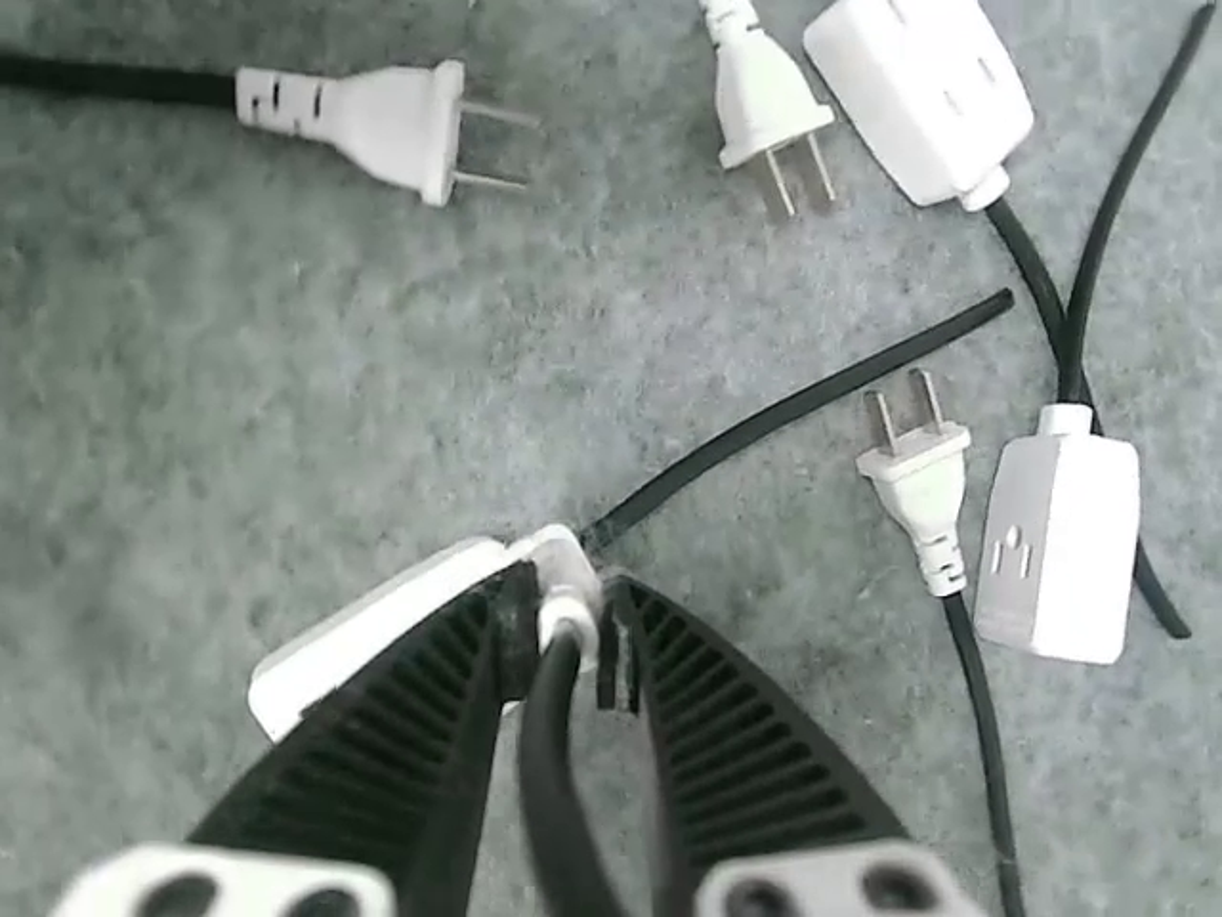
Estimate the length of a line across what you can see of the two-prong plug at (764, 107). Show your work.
Actual size ≈ 2.1 cm
Edge pixels: (718, 113), (817, 101)
Size in the image = √((817 - 718)² + (113 - 101)²) = 100 px
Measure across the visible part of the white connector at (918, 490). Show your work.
Actual size ≈ 2.0 cm
Edge pixels: (886, 509), (963, 464)
Size in the image = √((963 - 886)² + (509 - 464)²) = 89 px
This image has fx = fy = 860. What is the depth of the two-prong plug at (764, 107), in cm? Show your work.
Distance from the camera = focal length × actual size / size in the image = 860 × 2.1 / 100 = 18.1 cm
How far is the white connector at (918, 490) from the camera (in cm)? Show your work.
Distance from the camera = focal length × actual size / size in the image = 860 × 2.0 / 89 = 19.3 cm
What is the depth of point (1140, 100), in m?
0.230
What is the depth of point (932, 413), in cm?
20.6
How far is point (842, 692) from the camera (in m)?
0.199
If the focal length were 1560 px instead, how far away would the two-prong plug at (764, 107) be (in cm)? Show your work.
Distance from the camera = focal length × actual size / size in the image = 1560 × 2.1 / 100 = 32.8 cm
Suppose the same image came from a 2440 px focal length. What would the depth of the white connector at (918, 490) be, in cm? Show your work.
Distance from the camera = focal length × actual size / size in the image = 2440 × 2.0 / 89 = 54.8 cm
